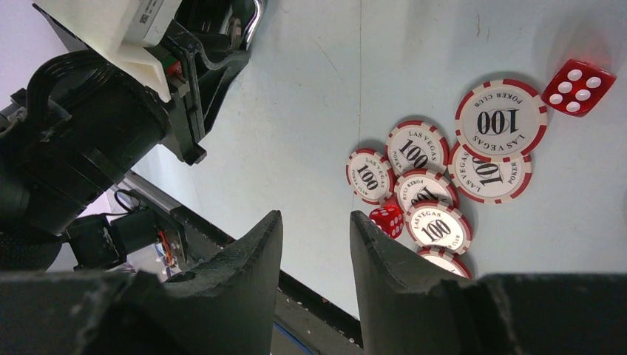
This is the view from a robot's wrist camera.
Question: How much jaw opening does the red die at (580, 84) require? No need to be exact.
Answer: 2 cm

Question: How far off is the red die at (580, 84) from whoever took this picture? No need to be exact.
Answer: 12 cm

